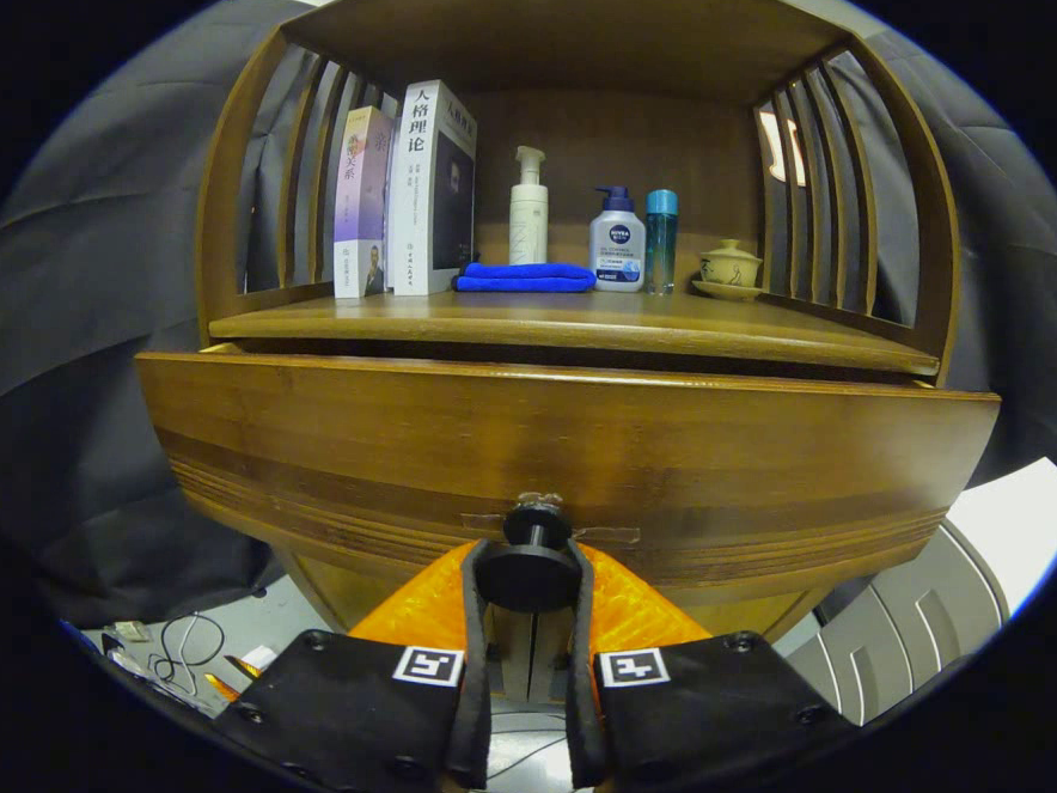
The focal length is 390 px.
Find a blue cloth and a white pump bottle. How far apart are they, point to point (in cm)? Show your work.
Blue cloth: at (536, 276), depth ≈ 36.4 cm
White pump bottle: at (531, 195), depth ≈ 38.1 cm
Gap in the image plane ≈ 12.0 cm
Depth gap = 38.1 − 36.4 = 1.7 cm
Straight-line distance = √(gap in the image plane² + depth gap²) = √(12.0² + 1.7²) = 12.1 cm
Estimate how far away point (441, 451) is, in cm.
15.6
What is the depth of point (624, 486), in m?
0.153
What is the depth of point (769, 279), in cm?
44.3
